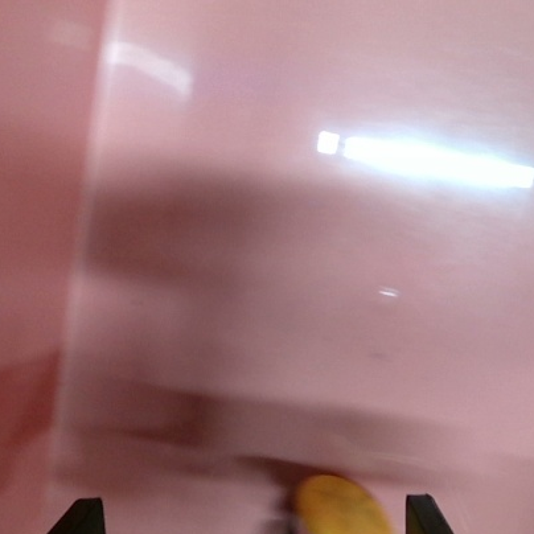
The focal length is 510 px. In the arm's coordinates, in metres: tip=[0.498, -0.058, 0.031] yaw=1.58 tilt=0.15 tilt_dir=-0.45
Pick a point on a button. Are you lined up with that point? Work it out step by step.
Button: pixel (343, 522)
Going straight down, the gripper lands at: (265, 457)
Error right in the image ≈ 0.029 m
Error up in the image ≈ -0.016 m
Image right, in the arm's axes = (cos(yaw), sin(yaw)) = (cos(1.58), sin(1.58)) = (-0.009, 1.000)
Image up, in the arm's axes = (-sin(yaw), cos(yaw)) = (-1.000, -0.009)
Move = error right * image right + error up * image up = 0.029 * (-0.009, 1.000) + (-0.016) * (-1.000, -0.009) = (0.016, 0.029) m
New position = tip + move = (0.498, -0.058) + (0.016, 0.029) = (0.514, -0.029) m
Length of the move = sqrt(0.016^2 + 0.029^2) = 0.033 m
Lined up (within 0.02 m)? 0.033 >= 0.02, so no
